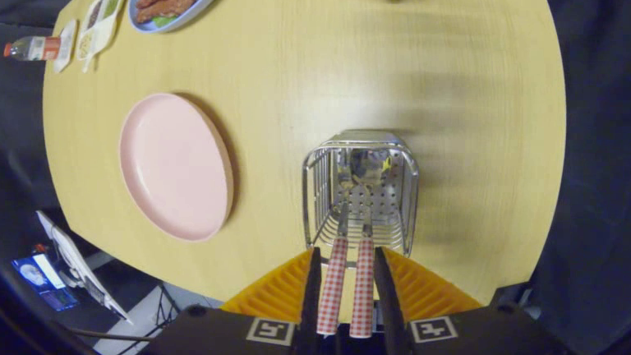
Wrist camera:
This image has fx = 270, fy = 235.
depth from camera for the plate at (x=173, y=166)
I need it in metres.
0.320 m
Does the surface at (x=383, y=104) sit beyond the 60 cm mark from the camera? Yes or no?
no
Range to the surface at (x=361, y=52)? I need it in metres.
0.233 m
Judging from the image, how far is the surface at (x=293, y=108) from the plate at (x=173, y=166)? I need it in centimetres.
19.0 cm
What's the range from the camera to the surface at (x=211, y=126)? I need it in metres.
0.270 m
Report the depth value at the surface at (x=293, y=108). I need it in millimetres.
266 mm
